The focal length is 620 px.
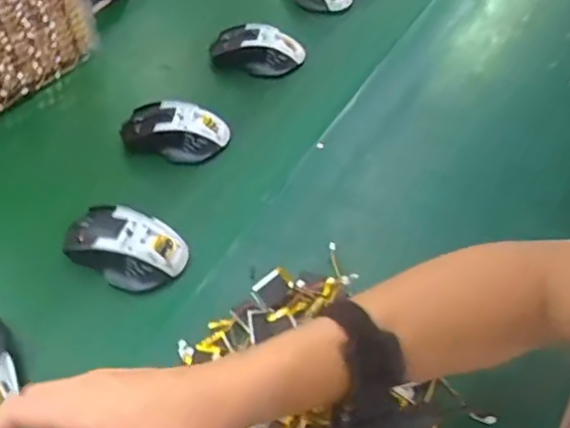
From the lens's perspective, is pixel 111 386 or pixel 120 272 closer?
pixel 111 386

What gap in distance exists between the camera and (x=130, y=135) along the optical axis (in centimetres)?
66.4

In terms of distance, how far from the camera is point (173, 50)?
2.615 ft

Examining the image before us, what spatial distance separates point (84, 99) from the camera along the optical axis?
2.496ft

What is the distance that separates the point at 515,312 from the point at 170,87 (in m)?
0.54

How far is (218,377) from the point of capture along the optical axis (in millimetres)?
343

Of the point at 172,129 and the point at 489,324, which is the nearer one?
the point at 489,324

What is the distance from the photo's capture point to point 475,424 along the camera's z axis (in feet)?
1.53

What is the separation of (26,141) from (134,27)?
0.22 metres

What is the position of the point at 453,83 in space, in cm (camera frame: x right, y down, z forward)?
(21.0, -16.6, 79.8)

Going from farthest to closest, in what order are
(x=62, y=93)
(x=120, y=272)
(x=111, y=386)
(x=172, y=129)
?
(x=62, y=93)
(x=172, y=129)
(x=120, y=272)
(x=111, y=386)

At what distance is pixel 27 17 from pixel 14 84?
8.0 centimetres

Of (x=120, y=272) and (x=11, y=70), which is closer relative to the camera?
(x=120, y=272)

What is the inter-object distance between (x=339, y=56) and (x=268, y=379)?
572mm

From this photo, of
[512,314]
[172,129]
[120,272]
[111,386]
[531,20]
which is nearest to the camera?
[111,386]

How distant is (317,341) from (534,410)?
0.20 meters

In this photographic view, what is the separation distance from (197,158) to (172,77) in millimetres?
171

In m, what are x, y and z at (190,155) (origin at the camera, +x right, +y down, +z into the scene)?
(-0.103, -0.063, 0.660)

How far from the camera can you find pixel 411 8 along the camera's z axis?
929 millimetres

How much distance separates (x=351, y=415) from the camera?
0.38 metres

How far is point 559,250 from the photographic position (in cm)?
39.7

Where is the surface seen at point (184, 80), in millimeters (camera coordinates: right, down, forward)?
(-130, -172, 778)

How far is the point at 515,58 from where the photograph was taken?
817 mm
